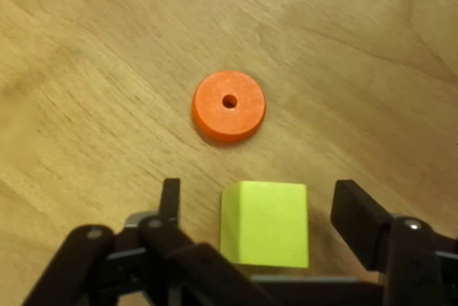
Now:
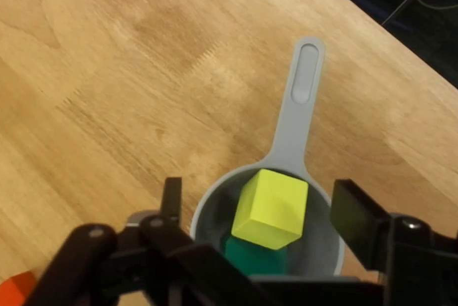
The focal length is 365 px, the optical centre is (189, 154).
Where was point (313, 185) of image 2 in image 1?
out of view
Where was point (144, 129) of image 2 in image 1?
out of view
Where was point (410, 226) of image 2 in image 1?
on the gripper
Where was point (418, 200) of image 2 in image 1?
out of view
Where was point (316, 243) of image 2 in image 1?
out of view
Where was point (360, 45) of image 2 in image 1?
out of view
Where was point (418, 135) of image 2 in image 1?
out of view
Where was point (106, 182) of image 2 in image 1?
out of view
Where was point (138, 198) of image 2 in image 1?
out of view
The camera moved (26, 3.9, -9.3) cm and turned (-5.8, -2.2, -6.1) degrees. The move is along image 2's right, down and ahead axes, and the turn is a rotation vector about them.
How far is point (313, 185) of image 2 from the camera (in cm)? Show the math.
Match in image 1: out of view, so can't triangulate
Depth ≈ 21.0 cm
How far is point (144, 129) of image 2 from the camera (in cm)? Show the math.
Match in image 1: out of view, so can't triangulate
Depth ≈ 27.4 cm
